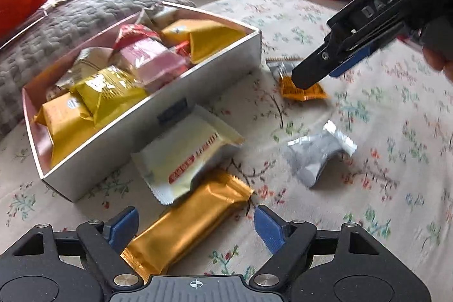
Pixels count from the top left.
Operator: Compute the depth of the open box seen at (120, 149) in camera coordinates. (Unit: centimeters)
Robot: 19.8 cm.
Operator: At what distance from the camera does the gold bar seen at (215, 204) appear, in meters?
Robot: 0.170 m.
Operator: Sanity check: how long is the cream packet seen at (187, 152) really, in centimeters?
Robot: 8.6 cm.
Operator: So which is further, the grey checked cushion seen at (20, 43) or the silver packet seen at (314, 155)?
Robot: The grey checked cushion.
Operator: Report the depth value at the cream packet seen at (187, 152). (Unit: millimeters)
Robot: 194 mm.
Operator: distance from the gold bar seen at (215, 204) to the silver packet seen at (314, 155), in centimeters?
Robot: 8.5 cm.
